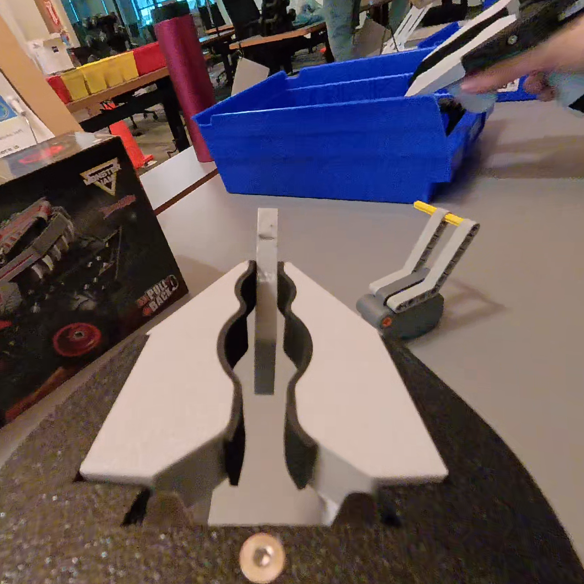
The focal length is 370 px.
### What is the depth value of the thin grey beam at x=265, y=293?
It's 5.2in away.

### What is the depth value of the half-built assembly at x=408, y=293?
It's 8.8in away.

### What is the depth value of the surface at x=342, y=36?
It's 111.0in away.

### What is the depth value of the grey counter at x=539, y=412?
It's 7.7in away.

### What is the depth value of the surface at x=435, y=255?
It's 12.3in away.

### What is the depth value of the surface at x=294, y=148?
It's 16.0in away.

